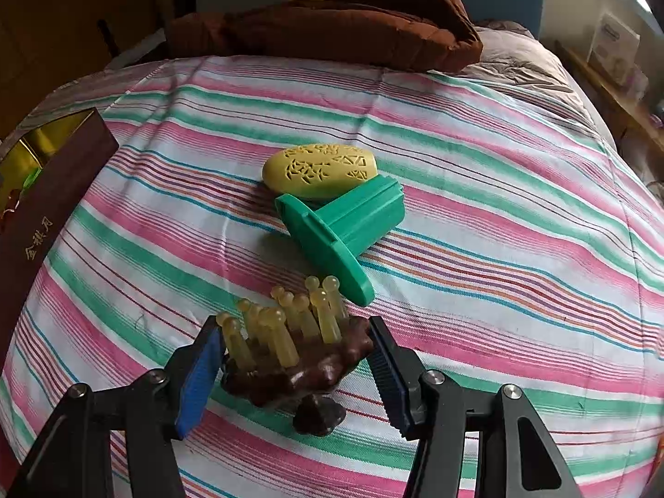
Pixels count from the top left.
Measured point to point, the yellow oval perforated case at (319,170) and the brown quilt at (333,26) are 8.9 inches apart.
Looking through the camera, the yellow oval perforated case at (319,170) is about 6.6 inches away.
Measured along its longest side, the yellow oval perforated case at (319,170) is about 2.9 inches.
